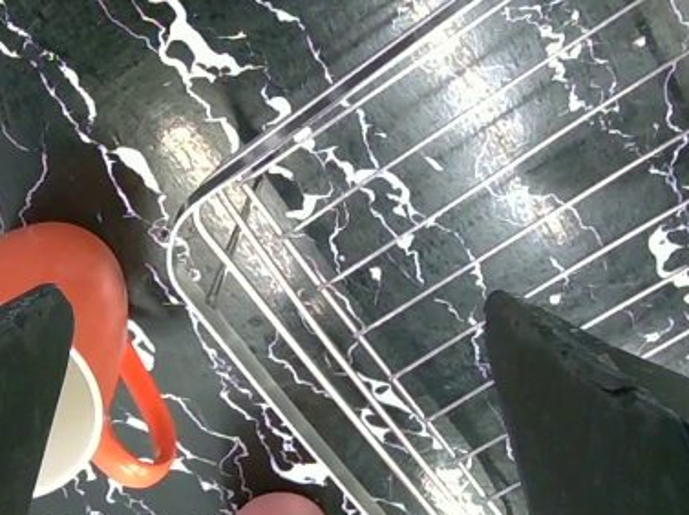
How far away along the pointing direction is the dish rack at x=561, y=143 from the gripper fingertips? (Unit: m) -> Roughly 0.150 meters.
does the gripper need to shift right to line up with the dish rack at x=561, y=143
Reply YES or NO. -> YES.
